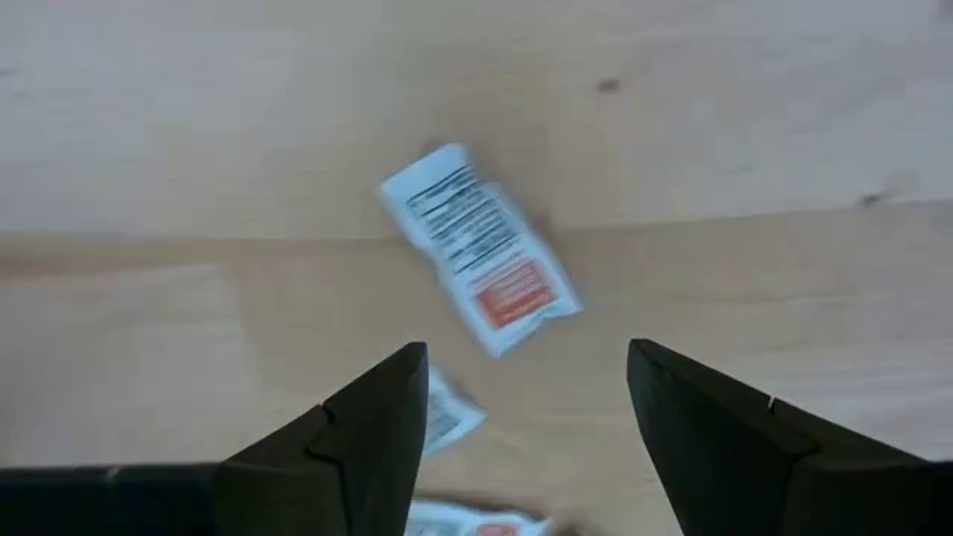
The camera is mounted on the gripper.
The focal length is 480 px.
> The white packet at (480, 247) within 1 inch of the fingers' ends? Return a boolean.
False
